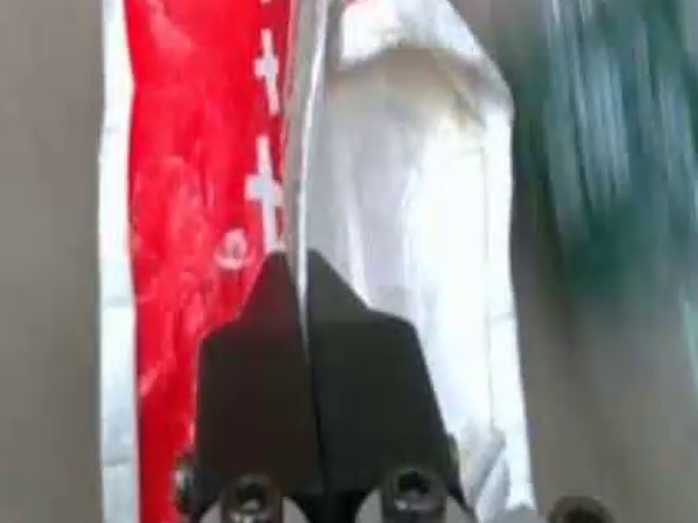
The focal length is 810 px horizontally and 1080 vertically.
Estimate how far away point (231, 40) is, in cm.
17.1
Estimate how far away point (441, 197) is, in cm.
16.1
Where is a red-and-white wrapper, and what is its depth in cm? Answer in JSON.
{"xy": [304, 98], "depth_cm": 14.3}
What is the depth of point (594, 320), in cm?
20.7
